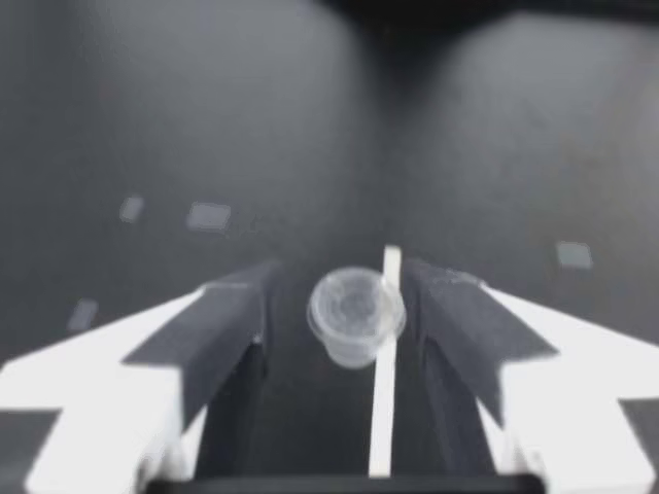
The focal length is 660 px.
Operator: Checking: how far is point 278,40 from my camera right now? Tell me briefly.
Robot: The camera is 517 mm from point 278,40.
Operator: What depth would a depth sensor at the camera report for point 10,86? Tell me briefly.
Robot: I'd say 459 mm.
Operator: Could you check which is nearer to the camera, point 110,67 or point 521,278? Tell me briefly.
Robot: Point 521,278 is in front.
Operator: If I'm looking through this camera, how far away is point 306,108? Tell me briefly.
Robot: The camera is 458 mm from point 306,108.
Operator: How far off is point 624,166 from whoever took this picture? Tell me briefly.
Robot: Its depth is about 433 mm.
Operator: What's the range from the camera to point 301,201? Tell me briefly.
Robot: Depth: 395 mm.
